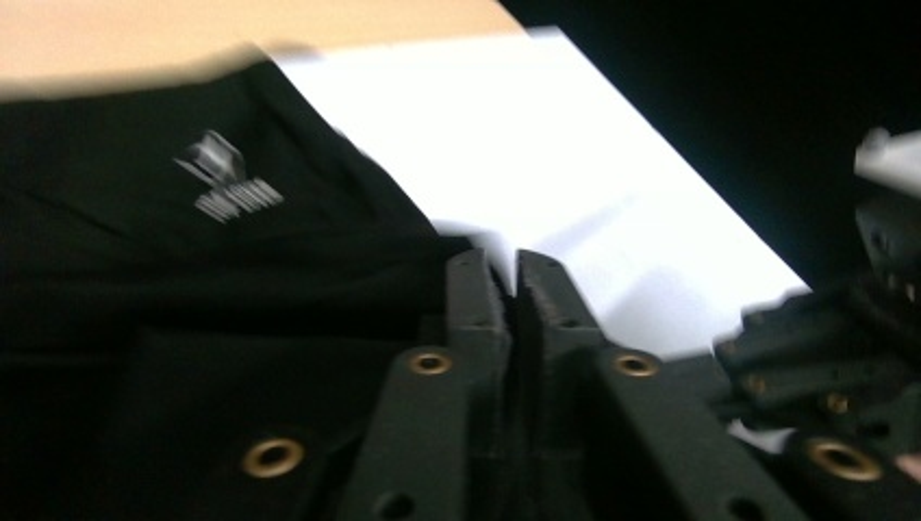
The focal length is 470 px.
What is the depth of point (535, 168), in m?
0.308
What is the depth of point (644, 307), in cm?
27.8
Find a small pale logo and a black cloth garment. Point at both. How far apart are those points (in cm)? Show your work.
Small pale logo: pixel (237, 196), depth ≈ 19.1 cm
Black cloth garment: pixel (222, 255), depth ≈ 17.9 cm
Gap in the image plane ≈ 2.4 cm
Depth gap = 19.1 - 17.9 = 1.2 cm
Distance = sqrt(gap in the image plane^2 + depth gap^2) = sqrt(2.4^2 + 1.2^2) = 2.7 cm
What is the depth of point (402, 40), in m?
0.345
